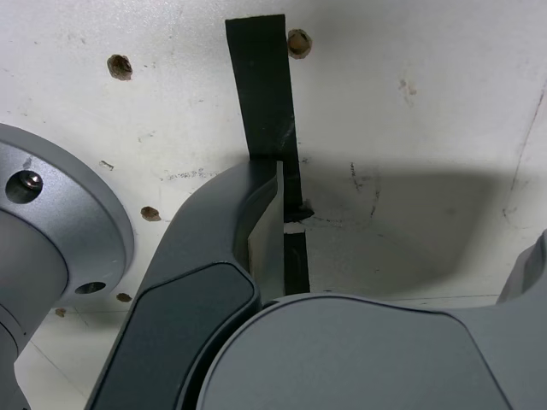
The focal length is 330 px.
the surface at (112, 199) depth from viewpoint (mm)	146
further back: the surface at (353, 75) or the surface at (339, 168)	surface at (339, 168)
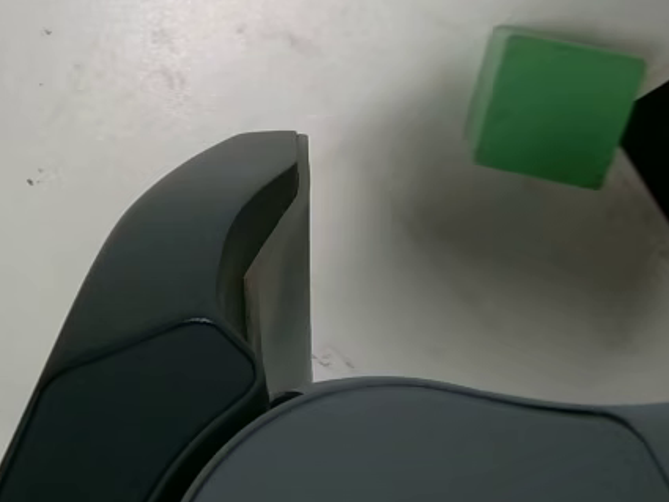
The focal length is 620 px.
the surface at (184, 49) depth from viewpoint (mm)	218
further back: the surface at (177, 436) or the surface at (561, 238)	surface at (561, 238)
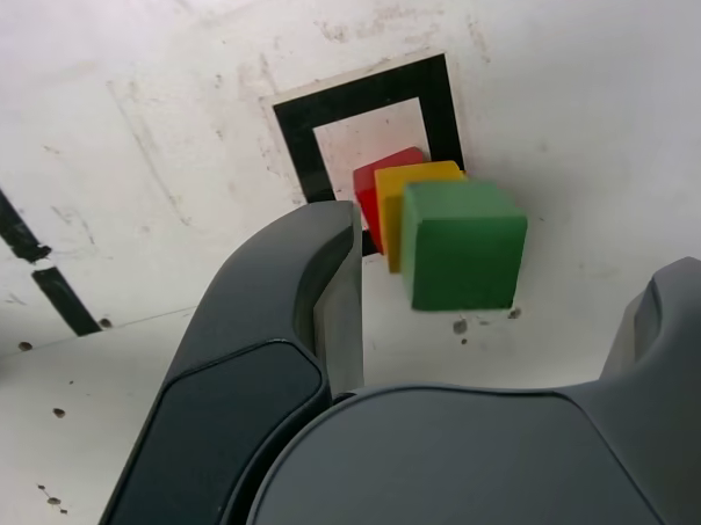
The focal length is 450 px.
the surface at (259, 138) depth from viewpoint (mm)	251
